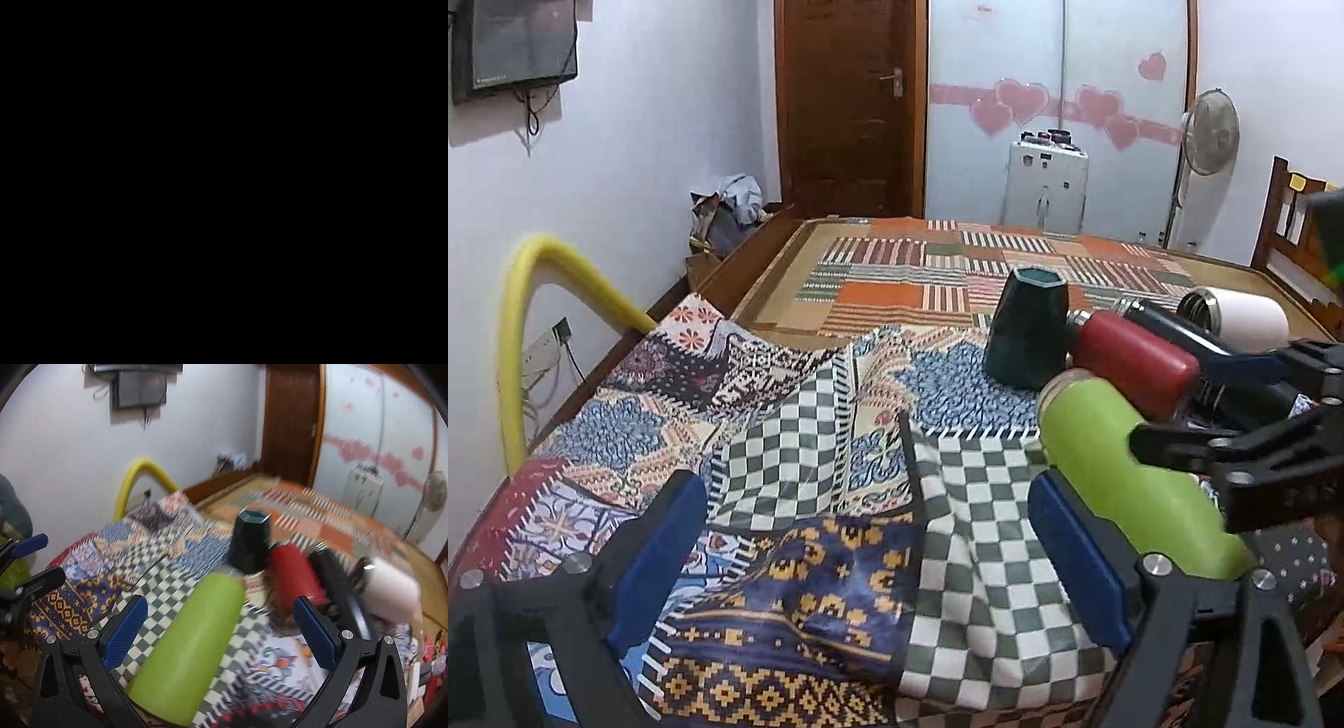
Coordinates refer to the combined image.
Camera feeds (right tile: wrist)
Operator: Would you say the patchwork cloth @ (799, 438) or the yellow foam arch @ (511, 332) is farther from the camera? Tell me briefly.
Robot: Looks like the yellow foam arch.
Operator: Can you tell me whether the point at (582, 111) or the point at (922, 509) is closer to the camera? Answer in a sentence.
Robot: The point at (922, 509) is closer.
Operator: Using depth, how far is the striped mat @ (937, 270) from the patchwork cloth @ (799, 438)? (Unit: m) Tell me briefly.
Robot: Roughly 0.765 metres in a straight line.
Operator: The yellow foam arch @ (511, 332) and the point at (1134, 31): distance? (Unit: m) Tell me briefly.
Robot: Approximately 2.794 metres.
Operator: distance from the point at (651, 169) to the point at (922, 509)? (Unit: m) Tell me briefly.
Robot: About 1.615 metres apart.
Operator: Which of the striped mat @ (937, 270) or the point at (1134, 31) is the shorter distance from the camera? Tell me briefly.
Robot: Should be the striped mat @ (937, 270).
